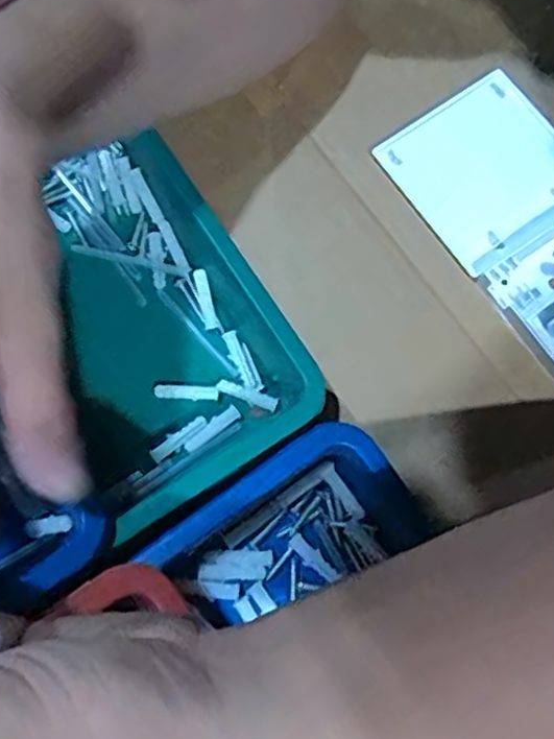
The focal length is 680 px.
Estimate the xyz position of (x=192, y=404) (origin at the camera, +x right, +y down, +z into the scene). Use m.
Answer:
(-0.041, 0.015, 0.324)

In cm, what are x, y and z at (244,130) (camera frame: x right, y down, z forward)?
(-1.8, -13.1, 35.8)

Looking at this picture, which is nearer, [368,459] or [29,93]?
[29,93]

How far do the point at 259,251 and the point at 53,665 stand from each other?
0.232 meters

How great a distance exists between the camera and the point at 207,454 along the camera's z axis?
31.9 centimetres

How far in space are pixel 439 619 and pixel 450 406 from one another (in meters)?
0.134

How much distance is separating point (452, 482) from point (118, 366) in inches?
6.65

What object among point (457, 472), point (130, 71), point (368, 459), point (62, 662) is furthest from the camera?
point (457, 472)

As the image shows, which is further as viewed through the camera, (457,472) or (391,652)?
(457,472)

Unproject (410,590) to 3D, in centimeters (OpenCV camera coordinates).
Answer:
(4.3, 7.0, 23.0)

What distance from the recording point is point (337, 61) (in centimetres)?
36.6

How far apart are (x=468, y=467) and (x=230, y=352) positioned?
12.6 cm

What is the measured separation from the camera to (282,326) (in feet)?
1.047

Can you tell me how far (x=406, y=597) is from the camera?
0.227 meters

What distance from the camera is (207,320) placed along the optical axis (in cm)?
33.2

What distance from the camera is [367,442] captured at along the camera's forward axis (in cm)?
29.5

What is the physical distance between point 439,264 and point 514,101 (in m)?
0.099

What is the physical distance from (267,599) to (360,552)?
4.6 cm

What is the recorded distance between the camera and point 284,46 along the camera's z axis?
0.306 m

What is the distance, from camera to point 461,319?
0.346 meters

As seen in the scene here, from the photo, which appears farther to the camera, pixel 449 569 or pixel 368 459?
pixel 368 459

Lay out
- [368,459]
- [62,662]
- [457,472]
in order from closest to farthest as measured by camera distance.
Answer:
[62,662] < [368,459] < [457,472]

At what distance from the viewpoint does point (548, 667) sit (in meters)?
0.215
